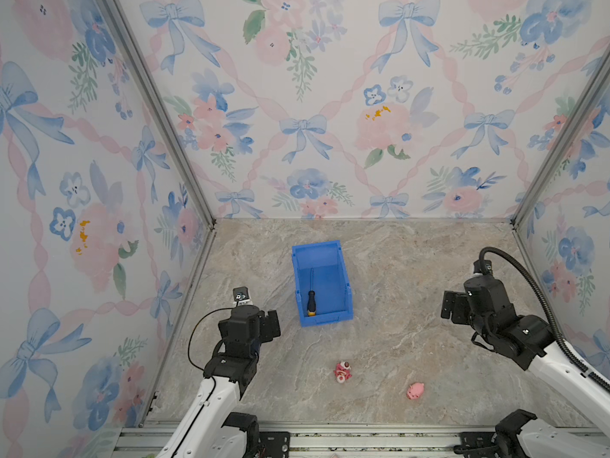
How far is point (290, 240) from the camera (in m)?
1.17
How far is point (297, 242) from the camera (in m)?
1.16
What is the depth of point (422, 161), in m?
1.07
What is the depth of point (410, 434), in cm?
78.9
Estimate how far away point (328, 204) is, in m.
1.21
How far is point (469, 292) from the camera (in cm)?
60.2
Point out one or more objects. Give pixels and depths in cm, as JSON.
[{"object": "pink pig toy", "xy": [415, 391], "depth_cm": 82.3}, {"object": "red white small toy", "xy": [342, 372], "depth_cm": 82.9}]
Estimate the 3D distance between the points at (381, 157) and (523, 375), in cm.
76.3
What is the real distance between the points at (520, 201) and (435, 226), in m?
0.32
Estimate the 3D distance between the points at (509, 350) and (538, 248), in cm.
72.4
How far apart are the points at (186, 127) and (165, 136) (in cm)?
6.6
